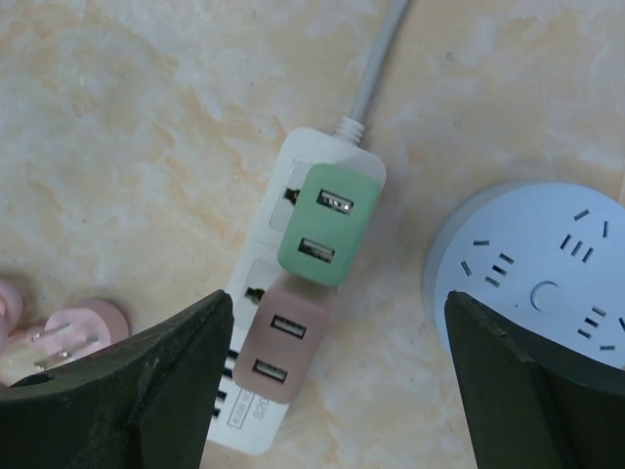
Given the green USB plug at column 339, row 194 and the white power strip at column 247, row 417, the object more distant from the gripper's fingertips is the white power strip.
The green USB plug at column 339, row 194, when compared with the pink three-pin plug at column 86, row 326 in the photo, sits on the right.
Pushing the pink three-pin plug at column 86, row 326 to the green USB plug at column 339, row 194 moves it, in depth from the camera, closer
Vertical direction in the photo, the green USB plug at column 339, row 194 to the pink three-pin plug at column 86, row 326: down.
